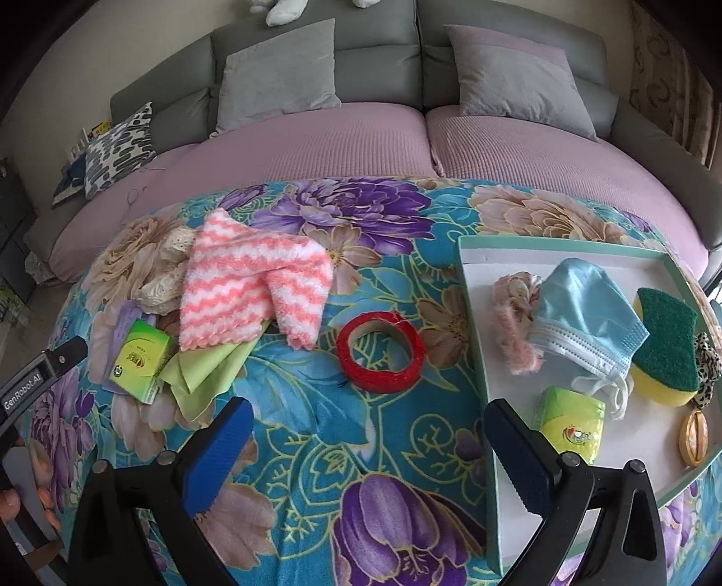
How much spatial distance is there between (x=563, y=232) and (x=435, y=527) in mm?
305

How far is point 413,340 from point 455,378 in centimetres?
3.8

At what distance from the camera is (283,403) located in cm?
17.2

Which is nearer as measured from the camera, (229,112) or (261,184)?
(261,184)

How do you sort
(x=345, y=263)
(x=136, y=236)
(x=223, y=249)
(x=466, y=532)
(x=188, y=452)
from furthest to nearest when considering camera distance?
(x=136, y=236) > (x=345, y=263) > (x=223, y=249) > (x=466, y=532) > (x=188, y=452)

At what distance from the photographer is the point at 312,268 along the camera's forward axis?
0.678 ft

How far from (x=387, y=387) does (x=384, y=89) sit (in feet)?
2.87

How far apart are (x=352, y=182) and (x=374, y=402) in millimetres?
274

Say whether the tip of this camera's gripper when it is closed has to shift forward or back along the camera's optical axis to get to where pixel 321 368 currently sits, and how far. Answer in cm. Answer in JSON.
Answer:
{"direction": "forward", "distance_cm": 5.5}

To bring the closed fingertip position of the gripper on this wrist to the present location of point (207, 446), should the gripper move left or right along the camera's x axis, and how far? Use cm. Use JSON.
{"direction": "left", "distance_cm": 5.3}

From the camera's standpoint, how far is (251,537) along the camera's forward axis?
123 millimetres

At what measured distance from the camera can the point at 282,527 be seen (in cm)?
12.8

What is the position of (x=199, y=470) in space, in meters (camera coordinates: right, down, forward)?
(-0.051, 0.047, 0.065)

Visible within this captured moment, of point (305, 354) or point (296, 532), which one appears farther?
point (305, 354)

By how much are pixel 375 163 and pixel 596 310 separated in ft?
1.18

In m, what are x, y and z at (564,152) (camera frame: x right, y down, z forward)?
(0.396, -0.331, 0.372)

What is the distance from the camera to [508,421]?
8.6cm

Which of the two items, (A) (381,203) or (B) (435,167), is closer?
(A) (381,203)

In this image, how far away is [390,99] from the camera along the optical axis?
654 millimetres

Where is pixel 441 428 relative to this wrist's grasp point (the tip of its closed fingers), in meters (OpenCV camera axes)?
(0.045, 0.030, 0.027)

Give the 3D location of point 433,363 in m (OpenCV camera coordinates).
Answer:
(0.045, 0.030, 0.181)

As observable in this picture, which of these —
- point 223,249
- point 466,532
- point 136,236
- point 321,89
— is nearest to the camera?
point 466,532

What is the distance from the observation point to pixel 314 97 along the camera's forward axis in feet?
1.84

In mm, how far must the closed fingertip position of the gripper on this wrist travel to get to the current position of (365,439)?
46

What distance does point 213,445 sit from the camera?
76 mm

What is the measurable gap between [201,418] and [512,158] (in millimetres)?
537

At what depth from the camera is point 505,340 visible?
147 millimetres
